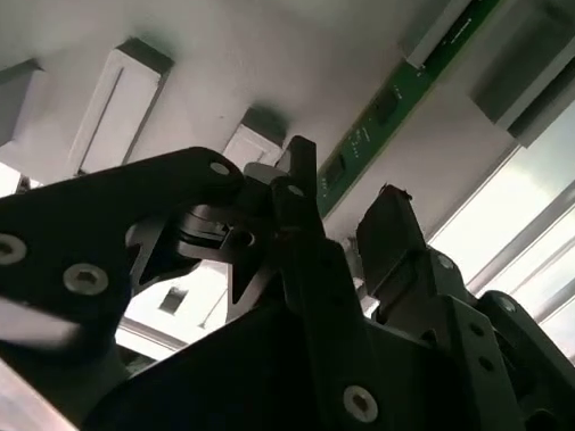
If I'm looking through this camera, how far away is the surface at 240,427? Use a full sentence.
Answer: From where the picture was taken, the surface at 240,427 is about 63 mm away.
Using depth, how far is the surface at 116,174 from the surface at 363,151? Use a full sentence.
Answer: The distance of the surface at 116,174 from the surface at 363,151 is about 86 mm.
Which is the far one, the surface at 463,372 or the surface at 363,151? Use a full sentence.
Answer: Between the surface at 363,151 and the surface at 463,372, the one that lies farther from the camera is the surface at 363,151.
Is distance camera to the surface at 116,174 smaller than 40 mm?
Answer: Nope.
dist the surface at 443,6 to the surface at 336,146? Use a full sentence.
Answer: The distance separating the surface at 443,6 and the surface at 336,146 is roughly 62 mm.
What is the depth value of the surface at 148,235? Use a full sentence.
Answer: In this image, the depth of the surface at 148,235 is roughly 90 mm.
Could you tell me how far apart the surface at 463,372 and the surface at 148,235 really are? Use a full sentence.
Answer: distance from the surface at 463,372 to the surface at 148,235 is roughly 64 mm
